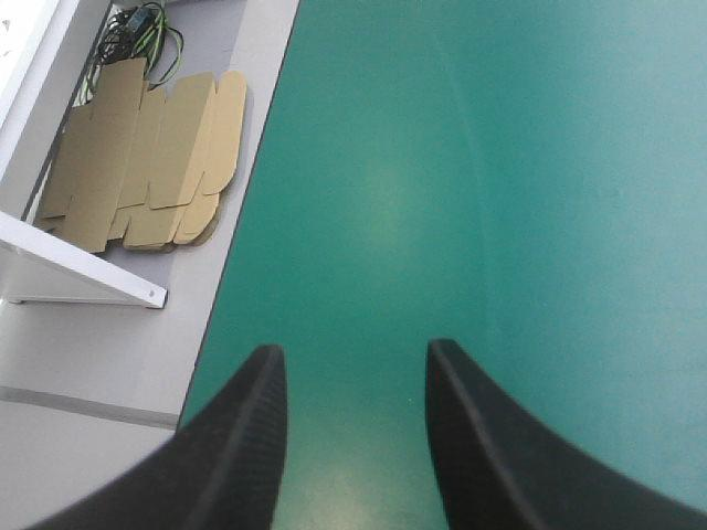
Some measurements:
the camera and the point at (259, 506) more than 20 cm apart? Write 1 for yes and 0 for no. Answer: 0
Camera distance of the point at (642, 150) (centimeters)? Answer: 32.6 cm
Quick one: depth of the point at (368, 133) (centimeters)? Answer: 40.6 cm
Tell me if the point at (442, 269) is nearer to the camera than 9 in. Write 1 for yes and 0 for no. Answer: 0
